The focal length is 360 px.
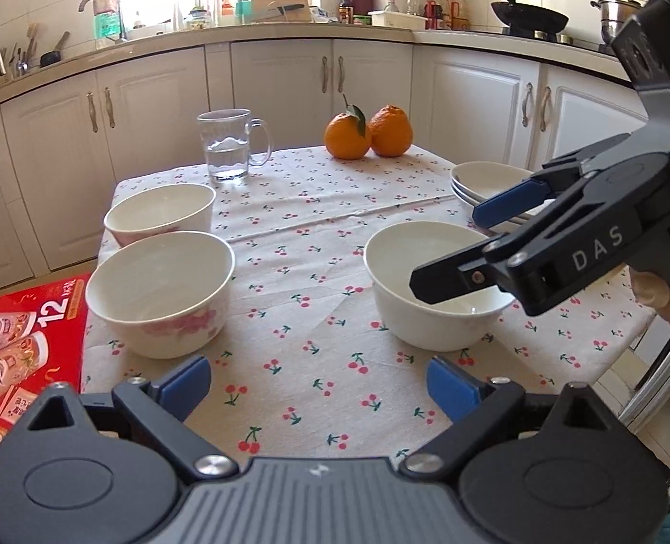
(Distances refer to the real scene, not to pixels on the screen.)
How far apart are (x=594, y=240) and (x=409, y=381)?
151 millimetres

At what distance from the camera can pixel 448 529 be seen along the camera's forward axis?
0.132ft

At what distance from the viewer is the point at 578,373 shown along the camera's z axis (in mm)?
209

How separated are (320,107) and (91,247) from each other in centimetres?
101.4

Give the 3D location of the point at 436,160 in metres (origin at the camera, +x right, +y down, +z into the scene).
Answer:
(0.183, -0.201, 0.607)

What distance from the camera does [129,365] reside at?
214 millimetres

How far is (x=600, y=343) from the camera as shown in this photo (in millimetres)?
232

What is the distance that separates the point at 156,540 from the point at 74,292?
38.1cm

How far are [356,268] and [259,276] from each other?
8.6 cm

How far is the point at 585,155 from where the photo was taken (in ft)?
0.539

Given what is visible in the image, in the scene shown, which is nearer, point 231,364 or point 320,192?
point 231,364

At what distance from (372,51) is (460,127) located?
0.451m

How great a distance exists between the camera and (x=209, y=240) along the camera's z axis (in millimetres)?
257

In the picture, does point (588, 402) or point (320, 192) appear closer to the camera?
point (588, 402)

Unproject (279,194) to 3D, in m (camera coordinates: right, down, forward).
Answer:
(-0.072, -0.100, 0.452)

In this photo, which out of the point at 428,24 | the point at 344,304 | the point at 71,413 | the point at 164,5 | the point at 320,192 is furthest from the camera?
the point at 428,24

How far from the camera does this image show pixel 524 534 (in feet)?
0.118

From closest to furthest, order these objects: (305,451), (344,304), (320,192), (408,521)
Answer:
(408,521)
(305,451)
(344,304)
(320,192)

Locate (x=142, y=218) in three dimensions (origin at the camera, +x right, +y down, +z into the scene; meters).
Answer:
(-0.193, -0.055, 0.323)

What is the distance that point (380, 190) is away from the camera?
46.8cm

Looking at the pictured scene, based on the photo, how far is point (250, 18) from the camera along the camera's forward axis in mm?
1126

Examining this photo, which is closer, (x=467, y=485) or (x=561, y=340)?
(x=467, y=485)

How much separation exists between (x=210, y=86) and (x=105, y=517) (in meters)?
1.254
